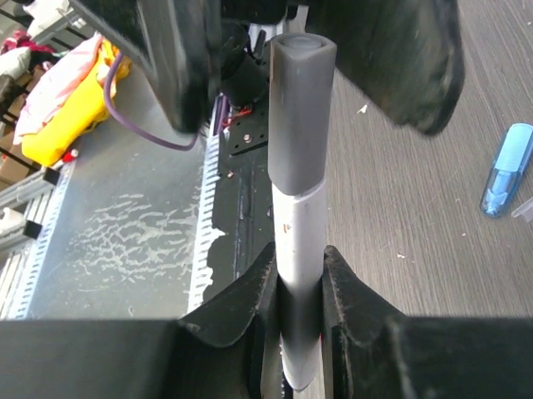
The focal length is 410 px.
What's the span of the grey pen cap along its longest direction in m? approx. 0.032 m
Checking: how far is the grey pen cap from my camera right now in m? approx. 0.071 m
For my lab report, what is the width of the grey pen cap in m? approx. 0.012 m
